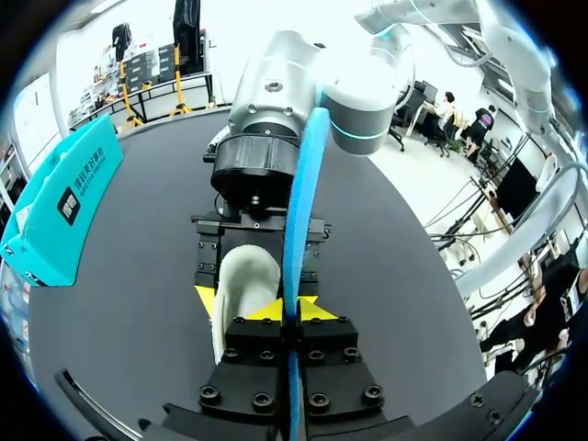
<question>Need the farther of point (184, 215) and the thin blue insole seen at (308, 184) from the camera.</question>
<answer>point (184, 215)</answer>
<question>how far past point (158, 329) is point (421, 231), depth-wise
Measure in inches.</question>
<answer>6.2</answer>
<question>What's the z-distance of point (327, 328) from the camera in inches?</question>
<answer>3.0</answer>
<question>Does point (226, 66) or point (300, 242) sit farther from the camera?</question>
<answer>point (226, 66)</answer>
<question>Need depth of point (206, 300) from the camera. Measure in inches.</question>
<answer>6.4</answer>
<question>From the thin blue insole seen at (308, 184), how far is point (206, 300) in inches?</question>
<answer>6.0</answer>
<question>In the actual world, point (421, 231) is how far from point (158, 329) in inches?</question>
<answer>18.6</answer>
